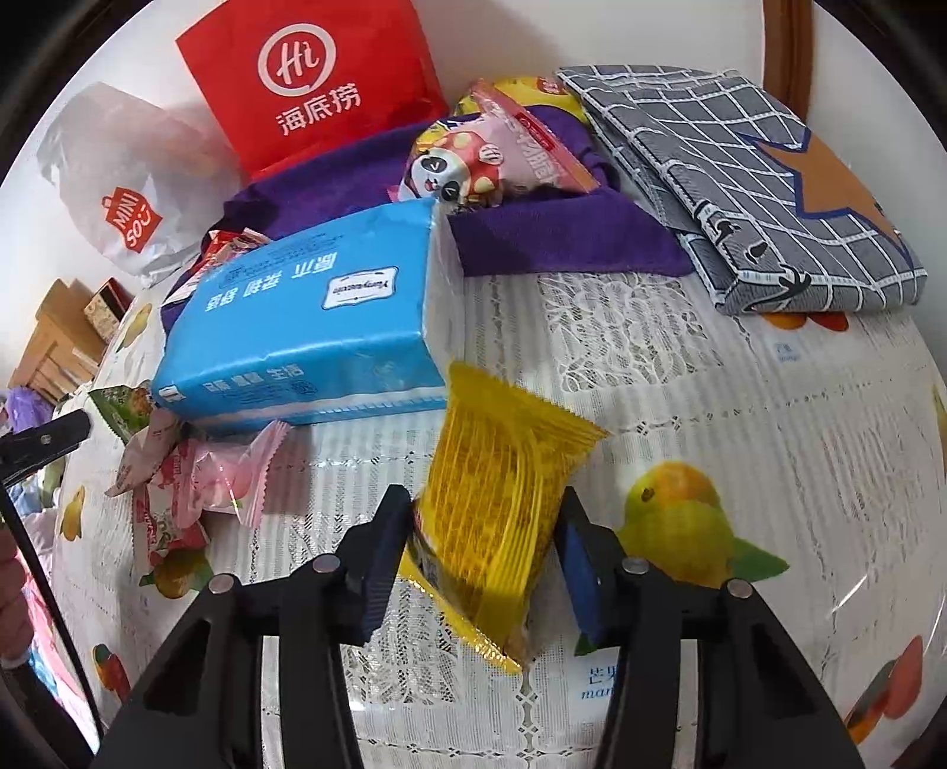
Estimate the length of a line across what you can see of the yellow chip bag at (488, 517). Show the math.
Real span: about 4.0 cm
Edges: (421, 494), (550, 540)
Apparent span = sqrt((550 - 421)^2 + (540 - 494)^2) = 137 px
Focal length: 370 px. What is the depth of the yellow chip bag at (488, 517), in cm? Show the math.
Depth = focal length * real span / apparent span = 370 * 4.0 / 137 = 10.8 cm
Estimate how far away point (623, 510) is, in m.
0.121
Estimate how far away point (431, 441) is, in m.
0.149
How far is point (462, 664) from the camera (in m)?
0.101
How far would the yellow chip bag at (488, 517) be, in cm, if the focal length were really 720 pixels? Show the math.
Depth = focal length * real span / apparent span = 720 * 4.0 / 137 = 21.0 cm
